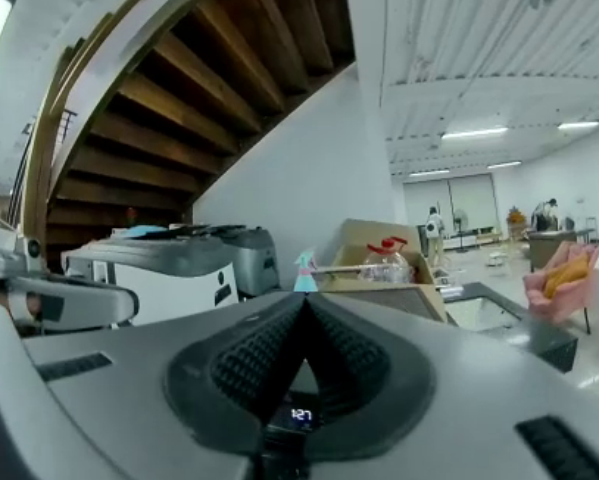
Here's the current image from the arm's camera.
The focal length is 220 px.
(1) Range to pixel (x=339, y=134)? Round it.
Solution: 174 centimetres from the camera.
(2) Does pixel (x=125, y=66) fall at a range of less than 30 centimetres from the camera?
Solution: nope
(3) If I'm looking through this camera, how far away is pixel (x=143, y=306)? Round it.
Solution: It's 67 centimetres away.
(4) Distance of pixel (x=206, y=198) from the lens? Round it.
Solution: About 205 centimetres.
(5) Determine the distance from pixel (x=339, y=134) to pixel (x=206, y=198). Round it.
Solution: ~139 centimetres
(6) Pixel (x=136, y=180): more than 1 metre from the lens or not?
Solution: yep
